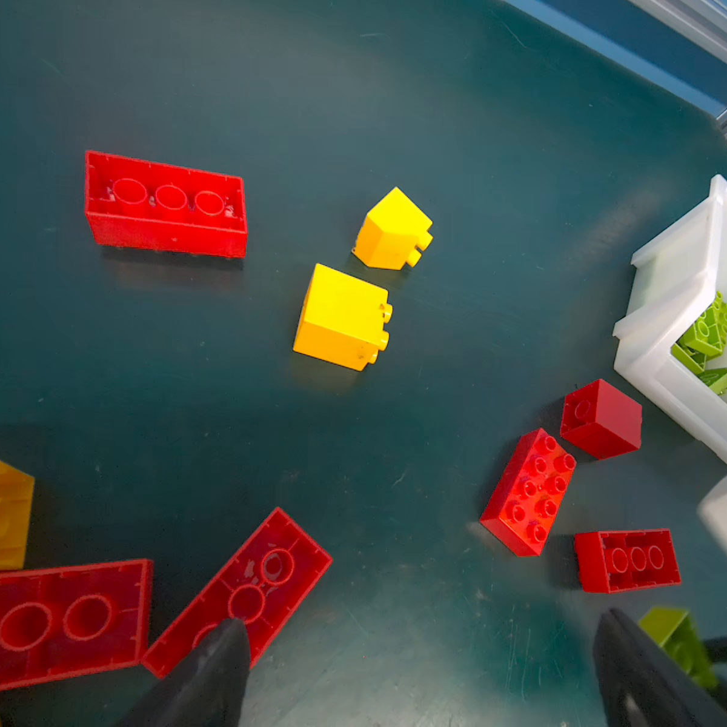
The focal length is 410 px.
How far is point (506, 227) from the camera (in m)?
0.318
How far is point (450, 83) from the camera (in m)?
0.345
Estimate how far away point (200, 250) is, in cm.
20.2
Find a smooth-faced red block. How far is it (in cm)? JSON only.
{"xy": [155, 205], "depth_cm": 18.6}
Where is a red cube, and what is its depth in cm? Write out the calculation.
Position in the image: (600, 415)
Edge pixels: (585, 451), (620, 392)
Span in pixels = sqrt((620 - 585)^2 + (451 - 392)^2) = 69 px
True span: about 4.3 cm
Depth = focal length * true span / span in pixels = 410 * 4.3 / 69 = 25.6 cm
